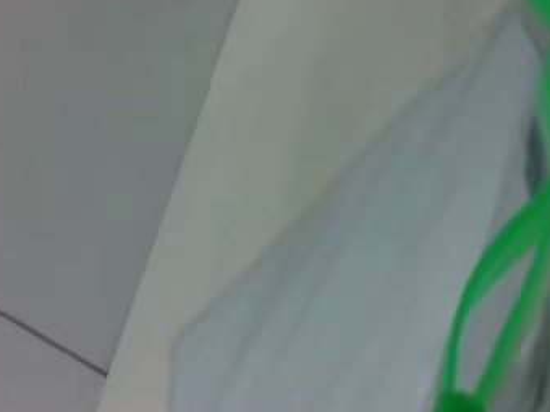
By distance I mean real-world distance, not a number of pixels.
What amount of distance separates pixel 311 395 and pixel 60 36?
376mm

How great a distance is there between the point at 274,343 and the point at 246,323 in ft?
0.11

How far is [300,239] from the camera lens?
443mm

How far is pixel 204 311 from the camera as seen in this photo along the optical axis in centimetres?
48.8

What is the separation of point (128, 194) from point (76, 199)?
0.127 ft

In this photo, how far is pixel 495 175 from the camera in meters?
0.34

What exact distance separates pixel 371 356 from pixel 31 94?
0.35 meters

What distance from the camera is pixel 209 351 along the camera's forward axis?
0.45m

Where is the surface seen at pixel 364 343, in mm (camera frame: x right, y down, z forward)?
(31, 48, 349)

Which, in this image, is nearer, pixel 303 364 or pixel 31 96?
pixel 303 364

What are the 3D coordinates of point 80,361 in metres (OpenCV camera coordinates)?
(-0.109, 0.087, 0.548)

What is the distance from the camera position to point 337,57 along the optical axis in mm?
537

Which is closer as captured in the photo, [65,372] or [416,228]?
[416,228]

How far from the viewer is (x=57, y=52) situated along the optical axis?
0.64 metres

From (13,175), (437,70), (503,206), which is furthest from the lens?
(13,175)

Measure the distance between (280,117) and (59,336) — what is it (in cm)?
17.5

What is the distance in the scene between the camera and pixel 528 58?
37.0 cm

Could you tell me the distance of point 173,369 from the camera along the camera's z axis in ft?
1.57

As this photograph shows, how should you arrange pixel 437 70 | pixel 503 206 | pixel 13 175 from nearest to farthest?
pixel 503 206 < pixel 437 70 < pixel 13 175

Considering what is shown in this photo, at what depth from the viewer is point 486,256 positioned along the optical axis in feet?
1.05

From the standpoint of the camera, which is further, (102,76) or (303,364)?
(102,76)

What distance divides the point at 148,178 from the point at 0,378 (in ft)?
0.58

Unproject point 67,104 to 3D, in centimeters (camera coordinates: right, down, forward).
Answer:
(-13.4, -6.6, 62.5)
